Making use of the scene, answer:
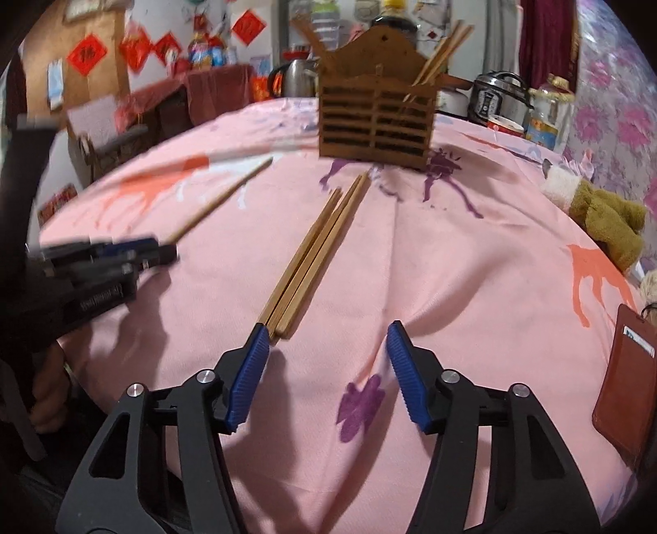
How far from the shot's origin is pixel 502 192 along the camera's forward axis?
0.860 feet

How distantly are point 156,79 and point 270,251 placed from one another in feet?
9.320

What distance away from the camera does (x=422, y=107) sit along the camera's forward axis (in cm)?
23.8

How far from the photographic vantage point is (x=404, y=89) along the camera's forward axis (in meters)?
0.229

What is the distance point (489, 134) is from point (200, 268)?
28.28 inches

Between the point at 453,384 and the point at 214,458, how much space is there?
69 mm

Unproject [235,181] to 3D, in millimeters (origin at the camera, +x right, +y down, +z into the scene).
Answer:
(-108, -94, 269)

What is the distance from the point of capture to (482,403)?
0.187 ft

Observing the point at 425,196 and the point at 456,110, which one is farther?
the point at 456,110

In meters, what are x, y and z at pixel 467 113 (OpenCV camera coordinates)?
(0.532, -0.574, 0.735)

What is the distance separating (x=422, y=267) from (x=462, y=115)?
90.3 cm

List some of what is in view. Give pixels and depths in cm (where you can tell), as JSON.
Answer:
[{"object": "brown plush toy", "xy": [604, 222]}, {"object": "brown leather card case", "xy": [624, 382]}, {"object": "slatted wooden holder", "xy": [376, 127], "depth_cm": 27.1}]

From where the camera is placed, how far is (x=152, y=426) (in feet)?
0.161

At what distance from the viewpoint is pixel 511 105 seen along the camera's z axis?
1.983ft

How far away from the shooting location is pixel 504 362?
11.2cm

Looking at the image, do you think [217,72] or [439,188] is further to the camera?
[217,72]

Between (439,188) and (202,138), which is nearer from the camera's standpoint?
(439,188)

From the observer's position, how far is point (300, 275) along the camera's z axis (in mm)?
161
